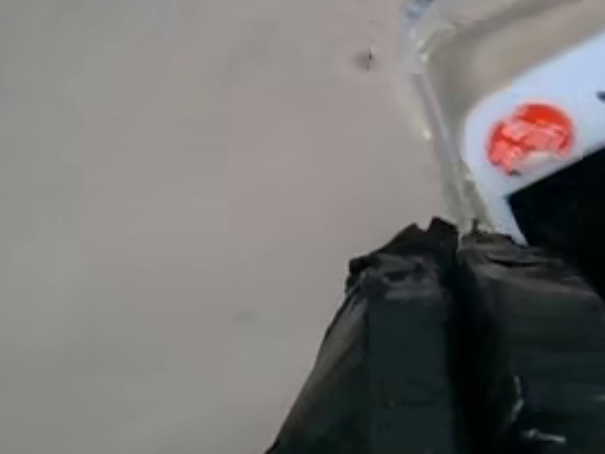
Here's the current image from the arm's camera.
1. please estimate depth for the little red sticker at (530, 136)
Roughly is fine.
I'd estimate 0.12m.
